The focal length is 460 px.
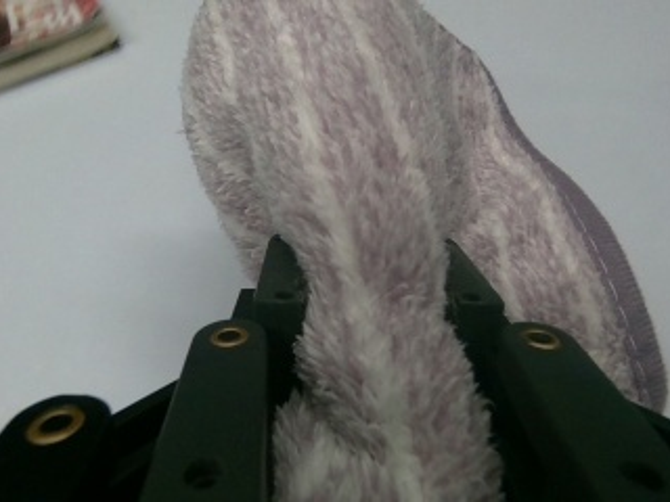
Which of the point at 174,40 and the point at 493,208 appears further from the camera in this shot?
the point at 174,40

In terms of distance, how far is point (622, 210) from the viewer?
17.8 cm

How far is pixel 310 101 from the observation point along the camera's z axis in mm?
78

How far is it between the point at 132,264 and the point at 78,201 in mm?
48

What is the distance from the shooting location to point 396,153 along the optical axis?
0.08 meters

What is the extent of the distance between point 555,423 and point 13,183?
0.23 meters

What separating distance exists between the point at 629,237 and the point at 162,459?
0.587 feet

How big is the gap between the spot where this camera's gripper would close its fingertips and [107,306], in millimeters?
103

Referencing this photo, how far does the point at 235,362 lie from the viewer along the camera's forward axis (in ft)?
0.22

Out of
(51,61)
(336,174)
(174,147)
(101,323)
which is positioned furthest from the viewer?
(51,61)

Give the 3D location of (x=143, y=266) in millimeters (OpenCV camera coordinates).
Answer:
(-74, 6, 173)

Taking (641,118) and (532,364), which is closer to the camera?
(532,364)

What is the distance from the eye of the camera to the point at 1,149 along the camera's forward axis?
218mm

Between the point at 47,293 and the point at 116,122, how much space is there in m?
0.10

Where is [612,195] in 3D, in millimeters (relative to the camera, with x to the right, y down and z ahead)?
(110, -22, 183)

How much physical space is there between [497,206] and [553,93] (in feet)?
0.47

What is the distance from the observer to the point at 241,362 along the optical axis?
66 mm

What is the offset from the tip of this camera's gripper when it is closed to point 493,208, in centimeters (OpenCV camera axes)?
(3.3, -1.7, 0.0)

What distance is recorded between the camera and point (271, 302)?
77mm

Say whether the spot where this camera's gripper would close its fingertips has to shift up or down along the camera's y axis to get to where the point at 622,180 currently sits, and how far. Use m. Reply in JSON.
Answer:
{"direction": "up", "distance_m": 0.035}

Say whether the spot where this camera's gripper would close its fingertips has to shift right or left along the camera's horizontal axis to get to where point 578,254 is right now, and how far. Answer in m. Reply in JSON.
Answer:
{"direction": "right", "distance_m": 0.050}

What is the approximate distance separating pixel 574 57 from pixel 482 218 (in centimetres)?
17.9

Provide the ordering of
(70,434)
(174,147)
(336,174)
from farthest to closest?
(174,147) > (336,174) > (70,434)

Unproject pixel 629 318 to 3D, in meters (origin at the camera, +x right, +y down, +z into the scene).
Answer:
(0.065, 0.015, 0.102)

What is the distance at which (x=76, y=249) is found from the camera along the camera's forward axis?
0.589ft

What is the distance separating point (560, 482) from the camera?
0.05m

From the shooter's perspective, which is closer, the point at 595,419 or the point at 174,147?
the point at 595,419
